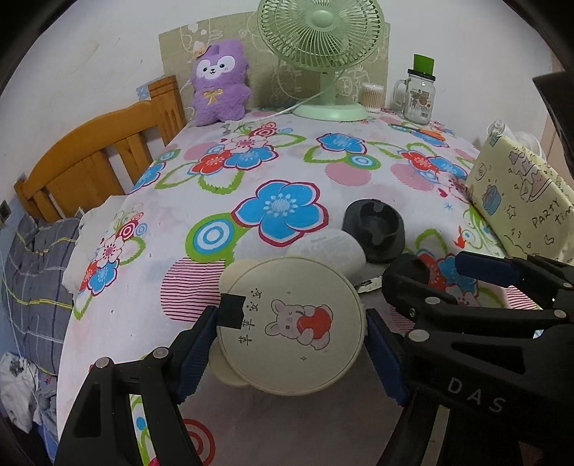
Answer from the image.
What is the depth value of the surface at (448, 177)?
Approx. 23.9 centimeters
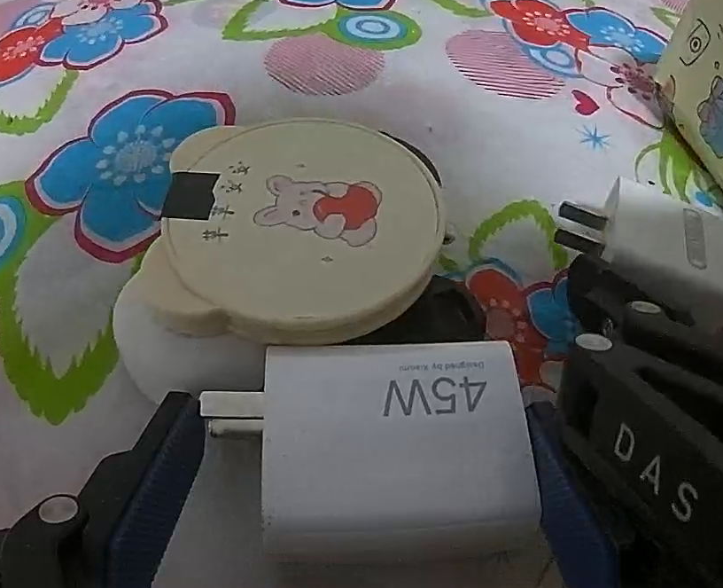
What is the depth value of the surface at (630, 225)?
Approx. 14.8 centimeters
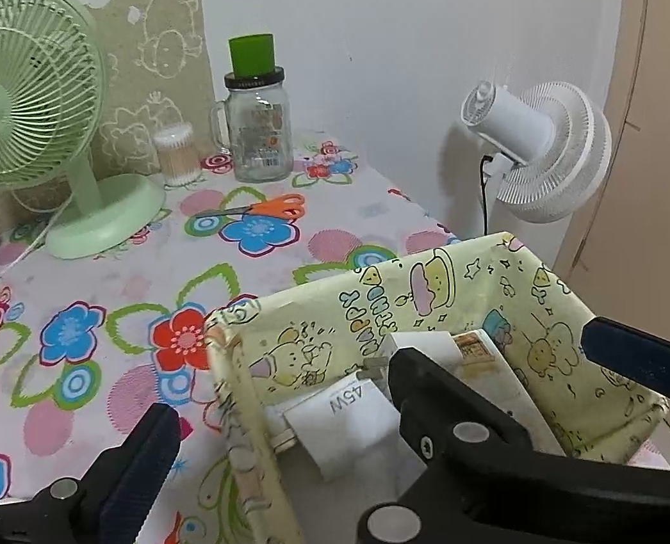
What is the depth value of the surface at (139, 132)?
Approx. 50.0 centimeters
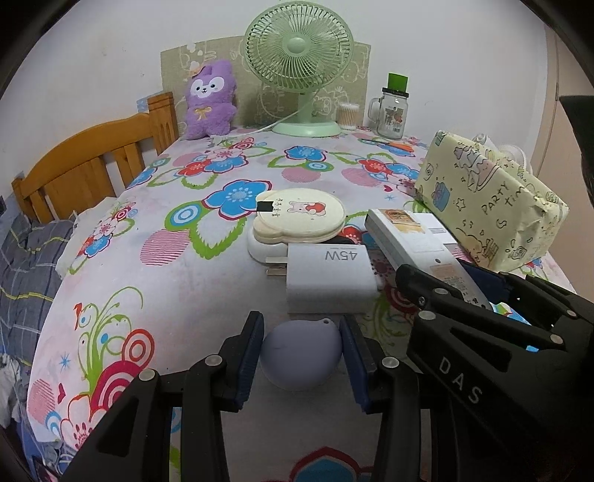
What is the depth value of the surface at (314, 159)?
Approx. 34.8 centimeters
